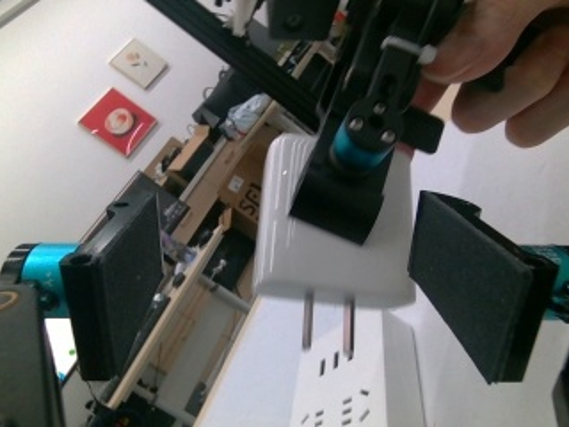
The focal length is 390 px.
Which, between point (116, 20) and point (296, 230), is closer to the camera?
point (296, 230)

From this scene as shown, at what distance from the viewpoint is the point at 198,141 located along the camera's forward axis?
310.2 centimetres

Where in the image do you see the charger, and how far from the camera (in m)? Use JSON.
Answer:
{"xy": [294, 241], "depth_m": 0.114}

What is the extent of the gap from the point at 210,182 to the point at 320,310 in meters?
2.436

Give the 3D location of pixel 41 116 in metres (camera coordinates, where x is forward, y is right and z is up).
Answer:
(3.087, -2.051, 0.819)

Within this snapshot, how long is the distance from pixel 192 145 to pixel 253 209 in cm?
90.5

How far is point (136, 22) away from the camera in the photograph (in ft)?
12.091

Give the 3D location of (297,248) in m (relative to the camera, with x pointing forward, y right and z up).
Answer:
(0.113, 0.004, -0.010)

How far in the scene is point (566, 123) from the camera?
6.64 inches

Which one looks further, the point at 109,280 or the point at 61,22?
the point at 61,22

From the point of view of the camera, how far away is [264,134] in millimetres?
2821

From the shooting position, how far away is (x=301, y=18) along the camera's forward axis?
0.205 metres

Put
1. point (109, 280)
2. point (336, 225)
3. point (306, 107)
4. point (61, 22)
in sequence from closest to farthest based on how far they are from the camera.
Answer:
1. point (109, 280)
2. point (336, 225)
3. point (306, 107)
4. point (61, 22)

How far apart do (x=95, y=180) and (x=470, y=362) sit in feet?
11.145

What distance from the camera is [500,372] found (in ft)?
0.249

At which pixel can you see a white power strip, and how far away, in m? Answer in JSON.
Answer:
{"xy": [338, 394], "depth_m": 0.242}

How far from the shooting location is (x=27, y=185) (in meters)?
2.897

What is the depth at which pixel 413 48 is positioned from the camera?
119 millimetres

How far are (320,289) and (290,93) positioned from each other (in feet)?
4.352
